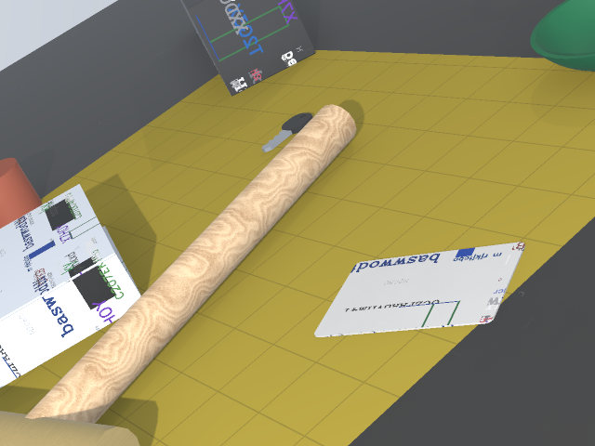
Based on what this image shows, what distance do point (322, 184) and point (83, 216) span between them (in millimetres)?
138

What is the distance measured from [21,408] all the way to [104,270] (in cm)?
8.0

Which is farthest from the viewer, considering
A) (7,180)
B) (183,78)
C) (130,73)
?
(130,73)

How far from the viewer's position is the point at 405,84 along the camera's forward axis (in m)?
0.71

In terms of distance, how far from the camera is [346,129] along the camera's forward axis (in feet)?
2.14

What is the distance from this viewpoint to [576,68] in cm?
59.2

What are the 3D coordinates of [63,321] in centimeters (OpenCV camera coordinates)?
(-12.0, 5.0, 59.6)

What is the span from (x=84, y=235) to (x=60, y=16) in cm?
313.4

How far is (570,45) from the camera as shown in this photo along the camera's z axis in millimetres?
631

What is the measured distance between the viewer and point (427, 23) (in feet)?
2.56

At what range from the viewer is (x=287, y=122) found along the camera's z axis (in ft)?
2.39

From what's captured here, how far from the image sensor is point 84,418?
1.672ft

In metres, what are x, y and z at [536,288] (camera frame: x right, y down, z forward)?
(0.096, 0.026, 0.467)

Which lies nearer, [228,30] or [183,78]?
[228,30]

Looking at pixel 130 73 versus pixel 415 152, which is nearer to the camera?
pixel 415 152

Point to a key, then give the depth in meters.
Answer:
(288,129), 0.717 meters

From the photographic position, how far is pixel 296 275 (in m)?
0.56

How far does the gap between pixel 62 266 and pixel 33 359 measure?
50 mm
